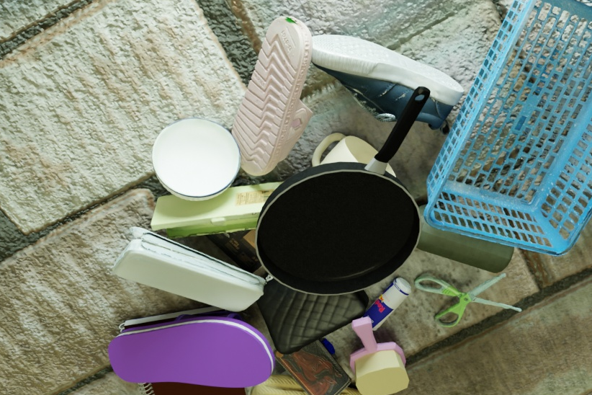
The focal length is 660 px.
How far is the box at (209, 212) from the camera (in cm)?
94.6
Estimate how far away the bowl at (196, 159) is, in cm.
91.7
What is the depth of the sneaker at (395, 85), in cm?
89.3
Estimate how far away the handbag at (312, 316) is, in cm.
103.5
